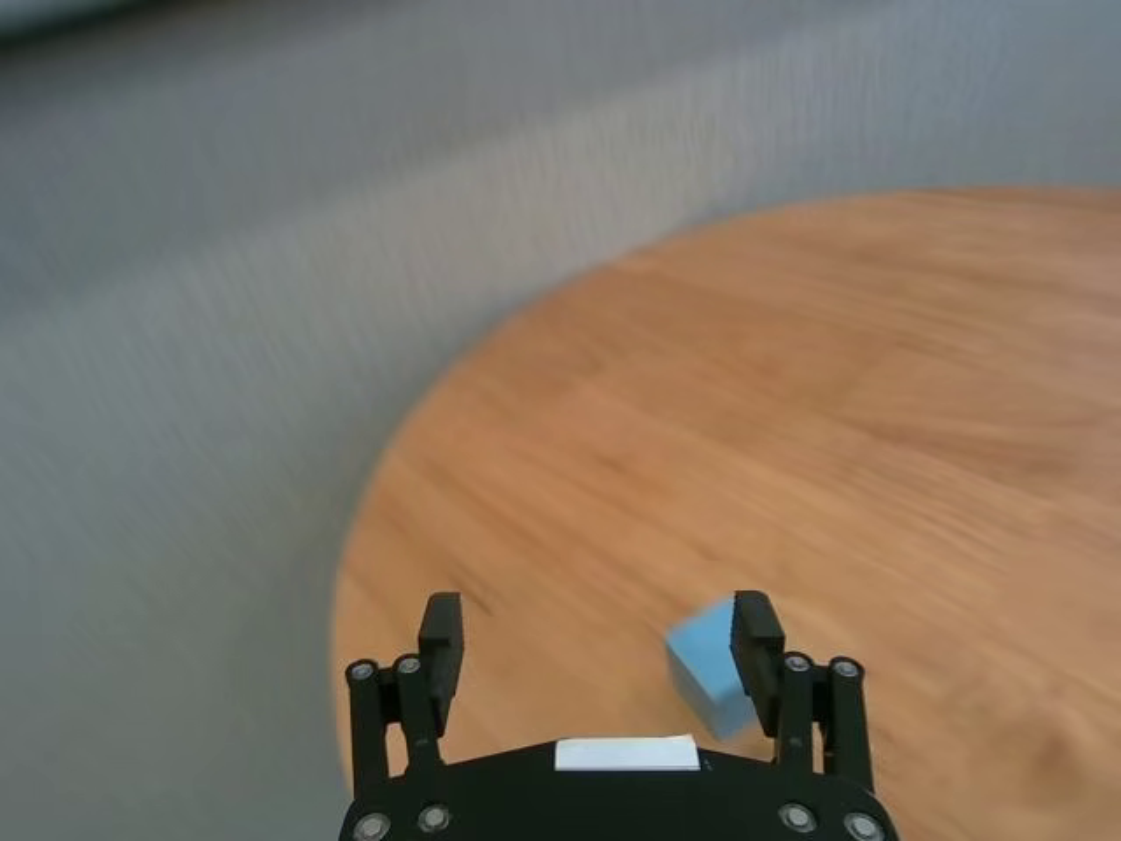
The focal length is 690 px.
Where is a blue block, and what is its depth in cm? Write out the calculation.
Location: (697, 647)
Edges: (696, 615), (722, 738)
Size in pixels = √((722 - 696)² + (738 - 615)²) = 126 px
Actual size ≈ 4.2 cm
Distance from the camera = focal length · actual size / size in pixels = 690 · 4.2 / 126 = 23.0 cm
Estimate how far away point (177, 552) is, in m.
0.513
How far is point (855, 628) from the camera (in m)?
0.263
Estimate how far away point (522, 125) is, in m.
0.474
